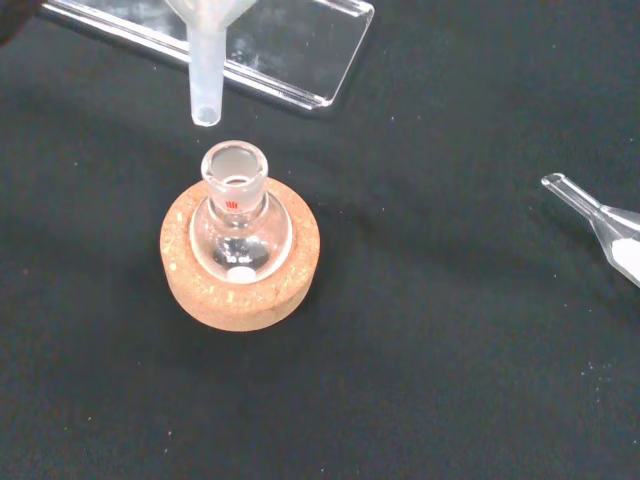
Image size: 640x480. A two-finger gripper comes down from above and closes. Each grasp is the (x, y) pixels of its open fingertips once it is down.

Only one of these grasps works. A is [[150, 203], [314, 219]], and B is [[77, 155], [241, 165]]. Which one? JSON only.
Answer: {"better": "A", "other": "finger_hits_object"}

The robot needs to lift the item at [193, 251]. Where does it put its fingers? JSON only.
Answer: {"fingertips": [[152, 231], [291, 157]]}

